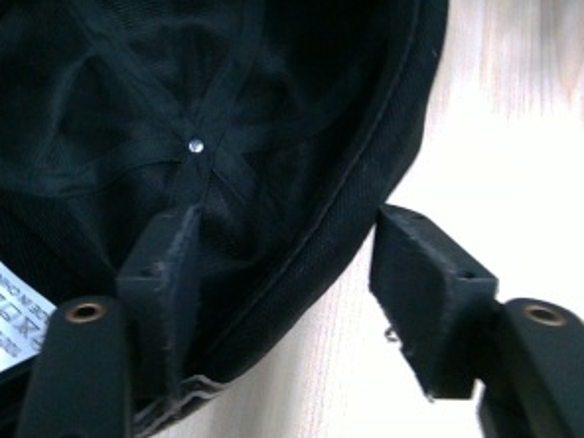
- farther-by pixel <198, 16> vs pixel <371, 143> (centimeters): 9.2
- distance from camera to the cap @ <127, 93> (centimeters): 18.4
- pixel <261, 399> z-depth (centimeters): 16.4
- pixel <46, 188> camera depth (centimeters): 17.6
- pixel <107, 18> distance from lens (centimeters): 18.2
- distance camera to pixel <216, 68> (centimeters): 18.8
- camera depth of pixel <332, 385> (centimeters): 16.7
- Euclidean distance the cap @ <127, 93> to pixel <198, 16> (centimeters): 4.7
